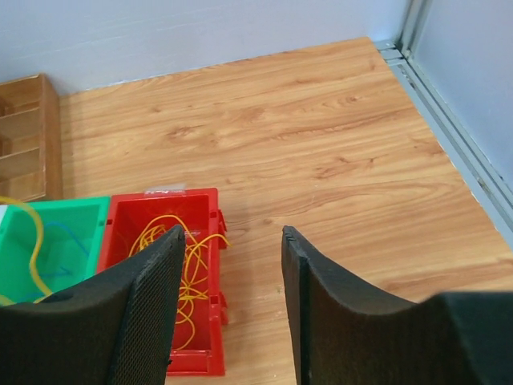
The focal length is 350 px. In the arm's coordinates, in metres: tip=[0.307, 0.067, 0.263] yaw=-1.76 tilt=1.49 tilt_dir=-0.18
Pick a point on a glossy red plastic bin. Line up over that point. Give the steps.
Glossy red plastic bin: pixel (197, 360)
Going straight down, the gripper lands at: (267, 352)
Offset right in the picture ≈ -0.063 m
Offset up in the picture ≈ -0.014 m
Picture right, in the arm's axes = (cos(yaw), sin(yaw)) = (cos(-1.76), sin(-1.76)) = (-0.188, -0.982)
Picture up, in the arm's axes = (-sin(yaw), cos(yaw)) = (0.982, -0.188)
Move = offset right × picture right + offset up × picture up = -0.063 × (-0.188, -0.982) + (-0.014) × (0.982, -0.188) = (-0.002, 0.064) m
Target = tip + move = (0.307, 0.067) + (-0.002, 0.064) = (0.305, 0.131) m
Distance to move = √((-0.002)² + 0.064²) = 0.064 m
Lined up before moving (within 0.02 m)? 0.064 ≥ 0.02, so no
